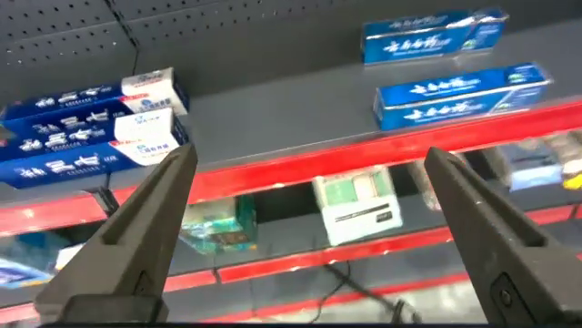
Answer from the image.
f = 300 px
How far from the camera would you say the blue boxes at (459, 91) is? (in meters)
0.325 m.
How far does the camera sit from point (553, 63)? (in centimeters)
37.3 cm.
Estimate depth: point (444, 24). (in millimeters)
393 mm.
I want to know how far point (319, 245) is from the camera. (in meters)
0.696 m.
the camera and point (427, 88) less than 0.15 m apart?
Nope.
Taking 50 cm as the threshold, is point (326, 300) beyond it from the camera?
Yep.
